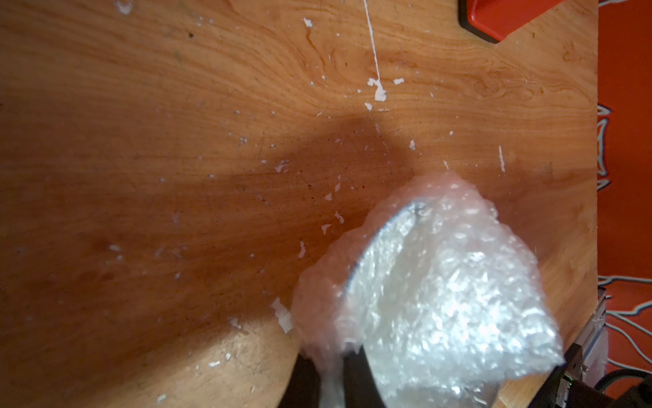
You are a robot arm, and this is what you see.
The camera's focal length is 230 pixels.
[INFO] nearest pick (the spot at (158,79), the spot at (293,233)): spot at (158,79)
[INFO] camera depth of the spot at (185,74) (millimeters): 97
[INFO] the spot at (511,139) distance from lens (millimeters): 257
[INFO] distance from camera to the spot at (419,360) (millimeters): 101
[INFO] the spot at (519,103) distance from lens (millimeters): 263
